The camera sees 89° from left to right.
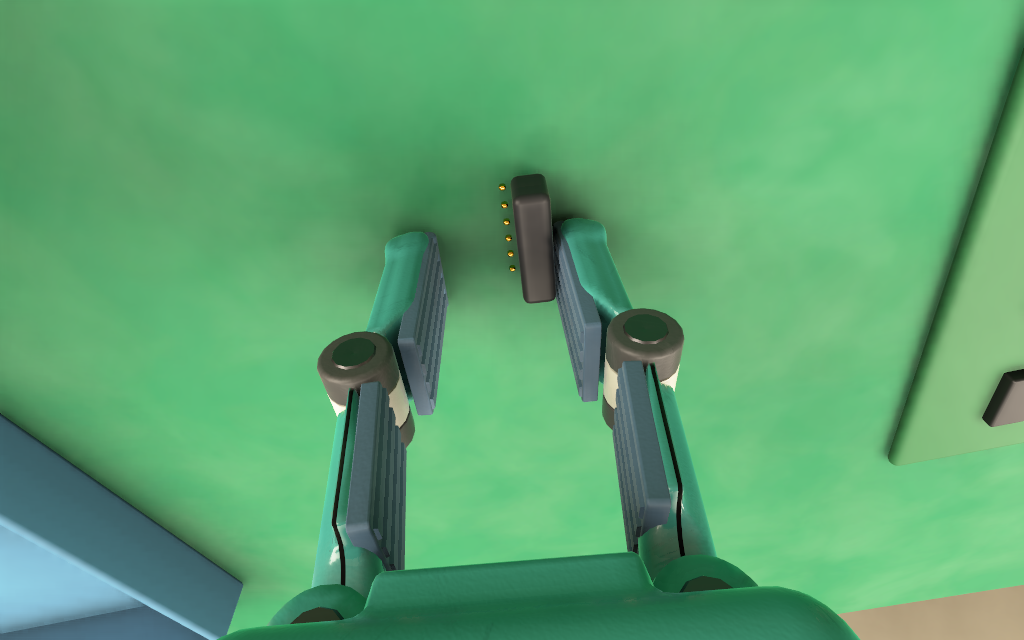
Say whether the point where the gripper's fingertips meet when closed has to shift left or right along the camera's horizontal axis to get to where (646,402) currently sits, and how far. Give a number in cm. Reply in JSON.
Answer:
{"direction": "right", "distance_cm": 2.6}

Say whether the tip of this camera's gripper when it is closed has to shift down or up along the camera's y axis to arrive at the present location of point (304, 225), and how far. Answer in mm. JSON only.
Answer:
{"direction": "up", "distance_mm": 18}

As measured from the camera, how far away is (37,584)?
0.245 meters

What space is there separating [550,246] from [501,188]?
0.020m

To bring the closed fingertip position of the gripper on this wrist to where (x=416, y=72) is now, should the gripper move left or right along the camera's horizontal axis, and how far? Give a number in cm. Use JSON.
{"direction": "left", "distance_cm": 1.8}

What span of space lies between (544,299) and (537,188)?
0.100ft

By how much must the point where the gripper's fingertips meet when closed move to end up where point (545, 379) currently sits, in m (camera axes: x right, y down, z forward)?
(0.015, 0.027, 0.043)

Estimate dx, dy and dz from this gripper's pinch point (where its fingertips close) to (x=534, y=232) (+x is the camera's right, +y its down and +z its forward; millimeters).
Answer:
(9, -14, -10)

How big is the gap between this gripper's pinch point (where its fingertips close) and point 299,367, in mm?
77

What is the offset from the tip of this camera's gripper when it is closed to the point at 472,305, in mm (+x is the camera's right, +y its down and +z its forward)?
(-9, 2, 21)

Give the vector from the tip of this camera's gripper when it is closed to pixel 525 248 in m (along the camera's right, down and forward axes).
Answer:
(0.007, -0.011, -0.007)

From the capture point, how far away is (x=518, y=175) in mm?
132

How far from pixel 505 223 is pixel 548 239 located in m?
0.016

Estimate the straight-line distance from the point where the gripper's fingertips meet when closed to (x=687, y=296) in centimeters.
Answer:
6.1

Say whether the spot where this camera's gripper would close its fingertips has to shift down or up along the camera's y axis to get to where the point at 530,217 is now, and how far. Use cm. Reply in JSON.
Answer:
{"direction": "up", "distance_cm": 1.8}

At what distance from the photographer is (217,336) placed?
0.525 feet

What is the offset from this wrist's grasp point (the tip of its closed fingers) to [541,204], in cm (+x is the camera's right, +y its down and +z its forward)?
(1.0, -2.0, -1.5)

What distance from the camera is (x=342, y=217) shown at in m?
0.137

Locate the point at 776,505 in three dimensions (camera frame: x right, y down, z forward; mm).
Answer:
(122, 85, 240)

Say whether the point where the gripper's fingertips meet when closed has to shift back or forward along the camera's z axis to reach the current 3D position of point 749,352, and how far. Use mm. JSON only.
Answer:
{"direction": "forward", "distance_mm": 40}
